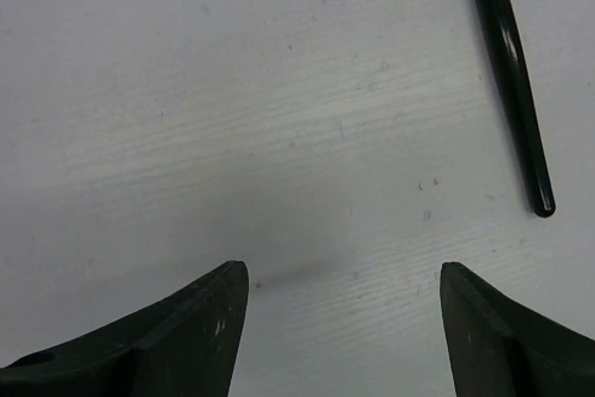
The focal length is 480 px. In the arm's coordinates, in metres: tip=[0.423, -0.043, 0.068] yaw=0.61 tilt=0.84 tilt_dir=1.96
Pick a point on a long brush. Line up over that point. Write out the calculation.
Long brush: pixel (509, 57)
Where the gripper would land: (312, 247)
Error right in the image ≈ 0.092 m
Error up in the image ≈ 0.087 m
Image right, in the arm's axes = (cos(yaw), sin(yaw)) = (cos(0.61), sin(0.61)) = (0.820, 0.573)
Image up, in the arm's axes = (-sin(yaw), cos(yaw)) = (-0.573, 0.820)
Move = error right × image right + error up × image up = 0.092 × (0.820, 0.573) + 0.087 × (-0.573, 0.820) = (0.026, 0.124) m
Target = tip + move = (0.423, -0.043) + (0.026, 0.124) = (0.449, 0.081) m
Distance to move = √(0.026² + 0.124²) = 0.127 m
Already lined up (within 0.02 m)? 0.127 ≥ 0.02, so no
